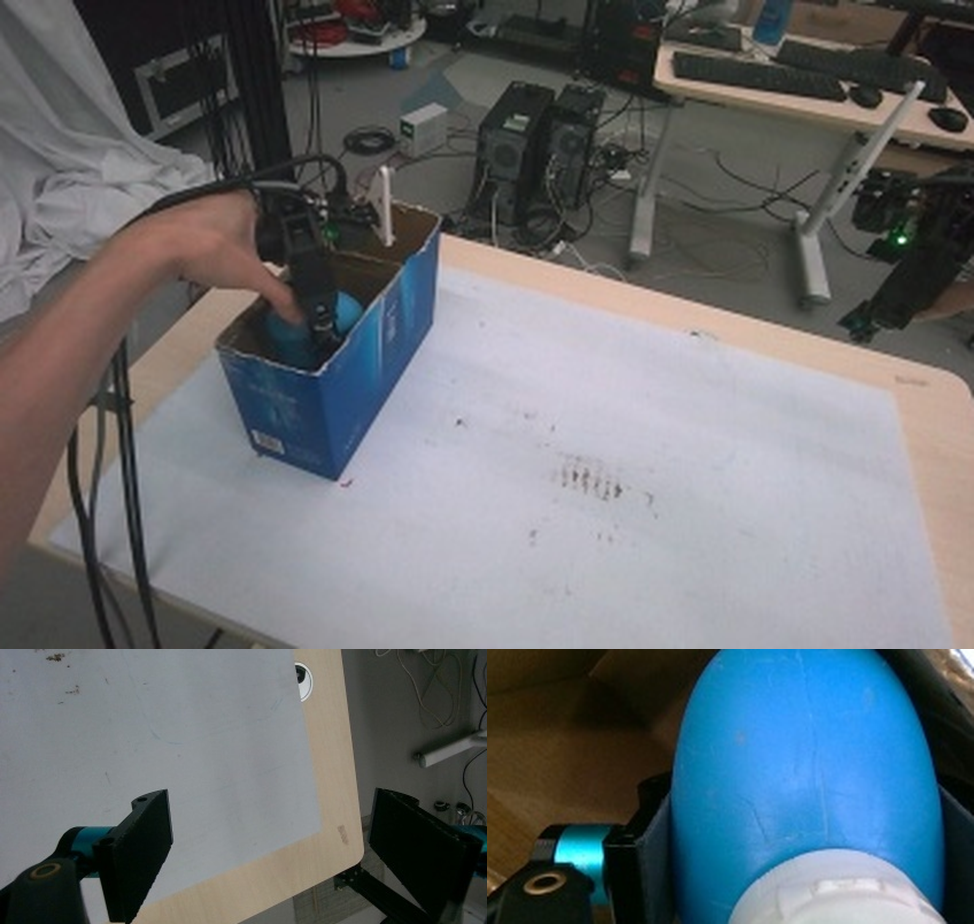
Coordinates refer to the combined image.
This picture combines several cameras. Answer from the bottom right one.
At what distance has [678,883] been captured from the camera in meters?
0.092

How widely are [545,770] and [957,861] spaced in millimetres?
118

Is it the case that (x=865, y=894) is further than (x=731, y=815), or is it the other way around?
(x=731, y=815)

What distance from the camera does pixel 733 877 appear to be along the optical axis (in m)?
0.080

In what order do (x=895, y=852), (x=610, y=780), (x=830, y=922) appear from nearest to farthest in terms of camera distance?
1. (x=830, y=922)
2. (x=895, y=852)
3. (x=610, y=780)

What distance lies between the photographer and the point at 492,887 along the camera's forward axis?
9.1 centimetres

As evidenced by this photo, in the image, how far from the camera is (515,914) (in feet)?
0.208

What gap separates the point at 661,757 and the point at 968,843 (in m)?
0.175

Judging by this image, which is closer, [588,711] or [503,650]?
[503,650]

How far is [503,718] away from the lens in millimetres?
139

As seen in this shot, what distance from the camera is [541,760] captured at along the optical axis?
14.0cm

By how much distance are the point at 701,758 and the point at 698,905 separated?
0.029 metres

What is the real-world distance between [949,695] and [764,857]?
0.145 feet

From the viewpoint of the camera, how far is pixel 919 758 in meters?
0.084

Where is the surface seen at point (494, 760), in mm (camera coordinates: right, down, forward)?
(-64, -7, 122)

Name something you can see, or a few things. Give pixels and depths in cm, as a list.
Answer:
- blue bottle [804,784]: 7.8 cm

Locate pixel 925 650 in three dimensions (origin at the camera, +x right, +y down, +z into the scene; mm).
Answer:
(32, -23, 69)

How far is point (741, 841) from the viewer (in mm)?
80
